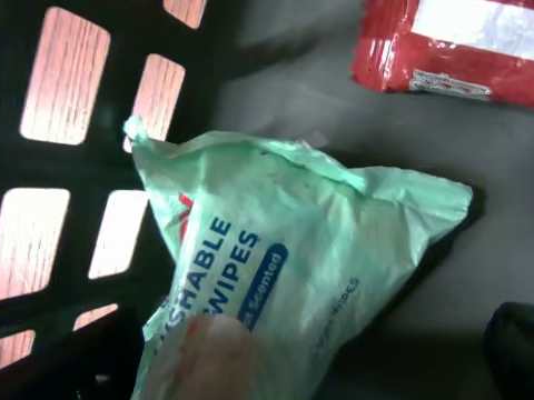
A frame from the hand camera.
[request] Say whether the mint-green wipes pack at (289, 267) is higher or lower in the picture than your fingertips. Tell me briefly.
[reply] In the picture, the mint-green wipes pack at (289, 267) appears higher than the fingertips.
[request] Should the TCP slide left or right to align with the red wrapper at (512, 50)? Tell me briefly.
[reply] Right!
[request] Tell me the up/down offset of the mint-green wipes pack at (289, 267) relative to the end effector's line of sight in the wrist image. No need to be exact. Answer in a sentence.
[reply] It's 3 cm up.
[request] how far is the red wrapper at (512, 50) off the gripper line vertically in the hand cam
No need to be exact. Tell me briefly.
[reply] Looks like 7 cm up.
